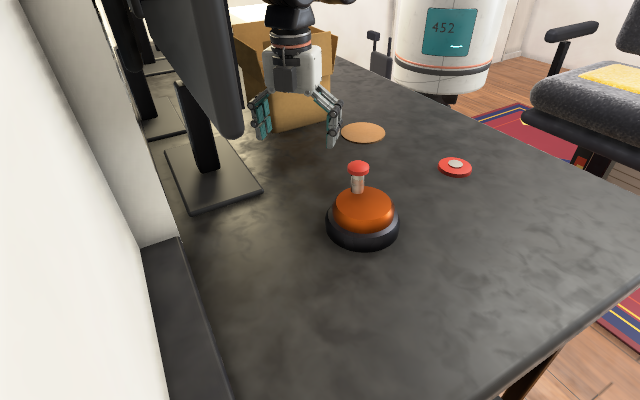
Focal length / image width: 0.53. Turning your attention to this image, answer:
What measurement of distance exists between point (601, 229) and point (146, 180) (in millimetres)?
594

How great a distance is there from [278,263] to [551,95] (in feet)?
4.44

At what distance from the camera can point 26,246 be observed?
0.14 m

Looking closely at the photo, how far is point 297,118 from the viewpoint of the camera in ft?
2.38

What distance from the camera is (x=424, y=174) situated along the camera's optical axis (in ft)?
1.94

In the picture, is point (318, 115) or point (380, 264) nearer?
point (380, 264)

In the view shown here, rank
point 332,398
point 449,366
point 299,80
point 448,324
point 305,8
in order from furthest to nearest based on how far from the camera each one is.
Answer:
1. point 299,80
2. point 305,8
3. point 448,324
4. point 449,366
5. point 332,398

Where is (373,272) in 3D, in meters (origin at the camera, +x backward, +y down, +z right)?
(-0.428, 0.089, 0.066)

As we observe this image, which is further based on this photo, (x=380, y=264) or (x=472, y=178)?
(x=472, y=178)

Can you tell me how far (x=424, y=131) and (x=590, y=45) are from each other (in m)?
3.31

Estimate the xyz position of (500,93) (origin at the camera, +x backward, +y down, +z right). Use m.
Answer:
(-2.773, -0.847, 1.435)

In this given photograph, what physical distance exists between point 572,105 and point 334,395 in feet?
4.59

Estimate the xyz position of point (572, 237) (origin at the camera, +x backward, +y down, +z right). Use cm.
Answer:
(-46.7, 5.0, 33.8)

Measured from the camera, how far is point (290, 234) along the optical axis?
484mm

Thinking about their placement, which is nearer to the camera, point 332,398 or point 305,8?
point 332,398

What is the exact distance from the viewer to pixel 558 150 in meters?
2.03

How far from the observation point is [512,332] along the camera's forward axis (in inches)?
14.21

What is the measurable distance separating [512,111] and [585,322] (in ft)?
8.11

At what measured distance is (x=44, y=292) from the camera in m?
0.14

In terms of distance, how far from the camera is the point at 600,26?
288.2 cm

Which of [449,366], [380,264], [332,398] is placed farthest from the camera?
[380,264]

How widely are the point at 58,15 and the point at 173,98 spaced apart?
0.62 metres

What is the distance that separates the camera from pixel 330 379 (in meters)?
0.33
